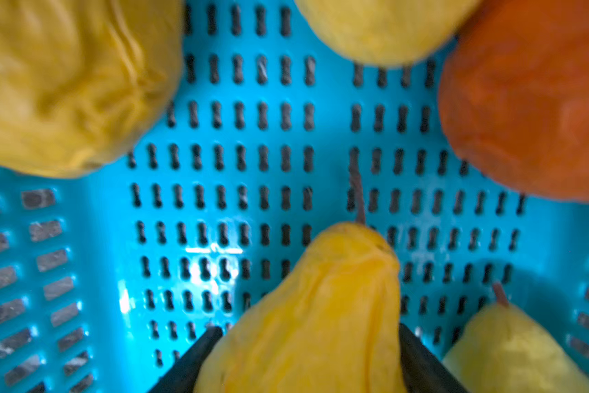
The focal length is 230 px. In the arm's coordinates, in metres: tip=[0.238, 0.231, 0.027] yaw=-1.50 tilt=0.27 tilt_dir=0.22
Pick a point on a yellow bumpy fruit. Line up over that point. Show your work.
Yellow bumpy fruit: at (79, 63)
Spot straight below the gripper: (306, 314)
Offset right in the picture ~ -0.046 m
Offset up in the picture ~ 0.085 m
Picture right, in the arm's axes = (cos(yaw), sin(yaw)) = (cos(-1.50), sin(-1.50)) = (0.071, -0.997)
Picture up, in the arm's axes = (-sin(yaw), cos(yaw)) = (0.997, 0.071)
Move = offset right * picture right + offset up * picture up = -0.046 * (0.071, -0.997) + 0.085 * (0.997, 0.071) = (0.081, 0.052) m
Goal = tip + move = (0.238, 0.231) + (0.081, 0.052) = (0.319, 0.283) m
Distance to move = sqrt(0.081**2 + 0.052**2) = 0.096 m
Lined up before the move (within 0.02 m)? 0.096 >= 0.02, so no
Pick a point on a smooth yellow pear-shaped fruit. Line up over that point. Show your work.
Smooth yellow pear-shaped fruit: at (380, 32)
Spot straight below the gripper: (306, 314)
Offset right in the picture ~ 0.018 m
Offset up in the picture ~ 0.094 m
Picture right, in the arm's axes = (cos(yaw), sin(yaw)) = (cos(-1.50), sin(-1.50)) = (0.071, -0.997)
Picture up, in the arm's axes = (-sin(yaw), cos(yaw)) = (0.997, 0.071)
Move = offset right * picture right + offset up * picture up = 0.018 * (0.071, -0.997) + 0.094 * (0.997, 0.071) = (0.095, -0.011) m
Goal = tip + move = (0.238, 0.231) + (0.095, -0.011) = (0.333, 0.220) m
Distance to move = sqrt(0.095**2 + (-0.011)**2) = 0.096 m
Lined up before the move (within 0.02 m)? 0.096 >= 0.02, so no
